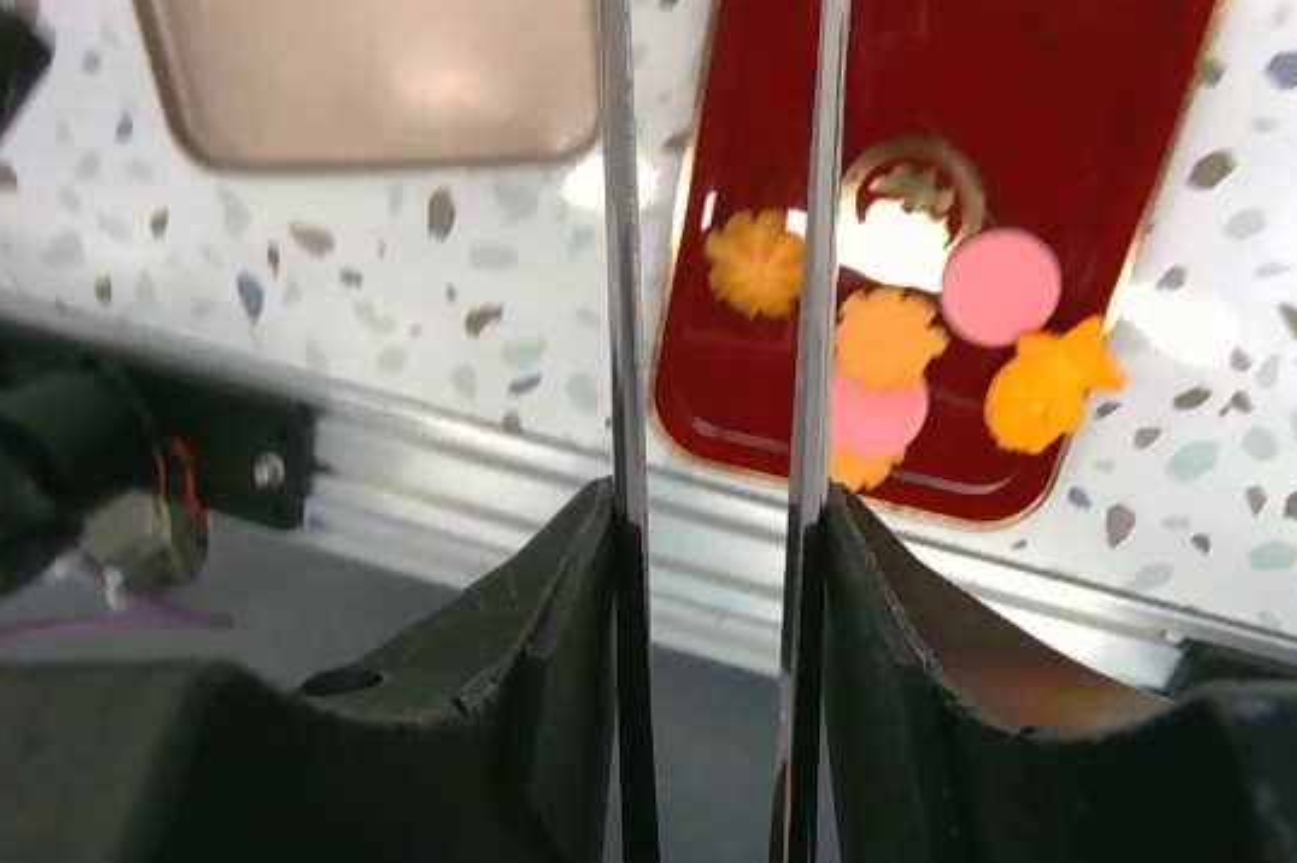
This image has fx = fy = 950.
Suppose you trimmed away the right half of the picture. Would most of the red tray @ (1030, 63) remain? Return JSON. Answer: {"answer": "no"}
If you convert top-origin pixel y to y-up coordinates using y' = height - y, which has the larger y', the pink disc @ (1004, 271) or the fish-shaped orange cookie @ (1035, 401)? Return JSON. Answer: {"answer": "the pink disc"}
